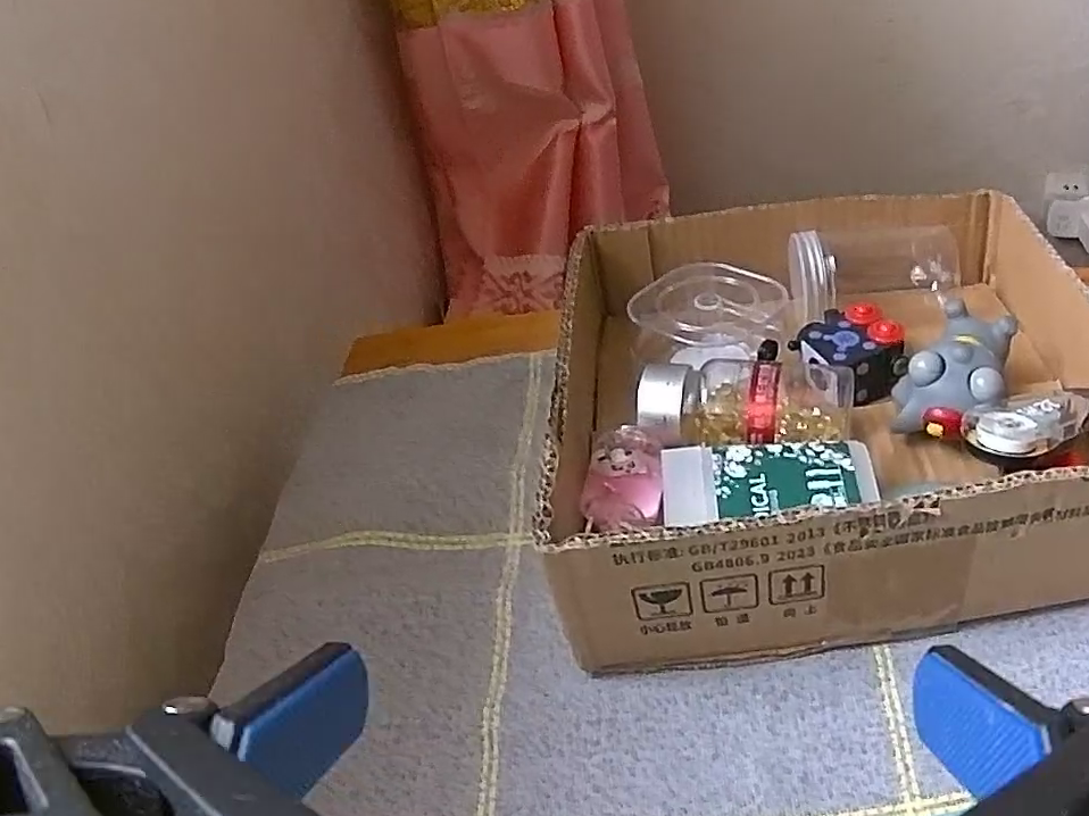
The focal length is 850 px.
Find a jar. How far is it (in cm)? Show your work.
Position in the image: (766, 399)
Endpoints: (638, 396), (853, 388)
Size in pixels = sqrt((853 - 638)**2 + (396 - 388)**2) = 215 px
True size ~ 9.3 cm
Distance from the camera = focal length * true size / size in pixels = 850 * 9.3 / 215 = 36.8 cm
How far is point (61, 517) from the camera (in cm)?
32.4
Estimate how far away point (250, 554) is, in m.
0.490
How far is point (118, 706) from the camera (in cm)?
34.5
